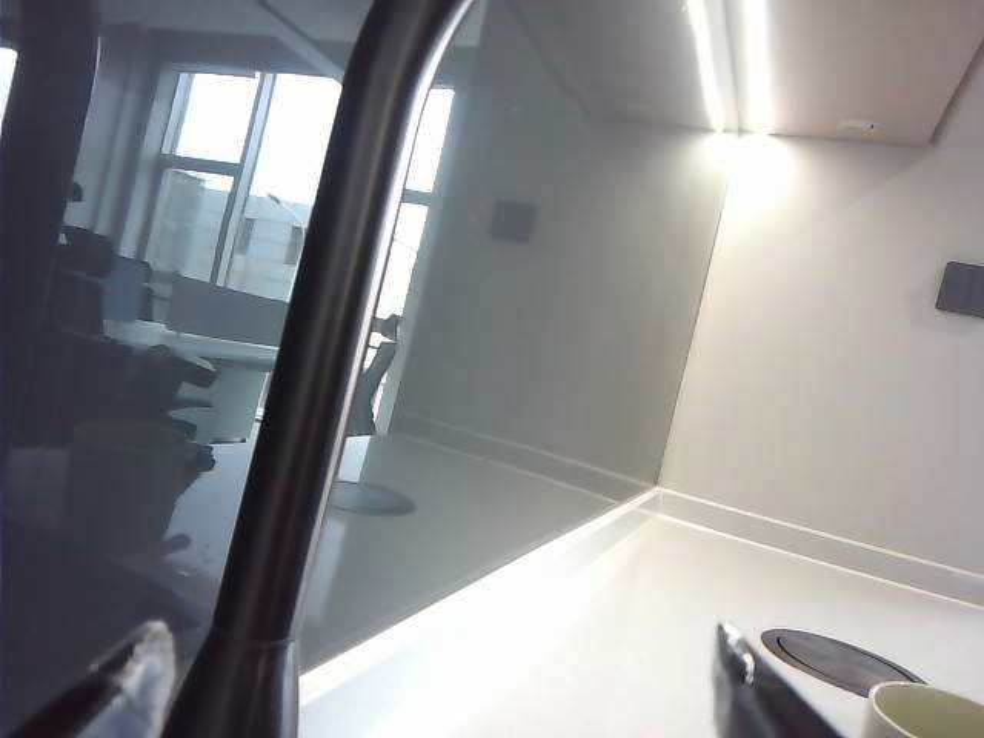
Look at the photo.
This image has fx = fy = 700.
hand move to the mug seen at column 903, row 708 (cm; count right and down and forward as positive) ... (+24.4, +29.8, +20.5)
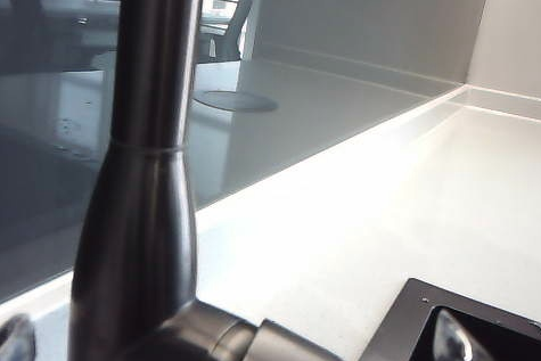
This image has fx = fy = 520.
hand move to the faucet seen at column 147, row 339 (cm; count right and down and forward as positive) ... (-3.3, +5.6, +4.3)
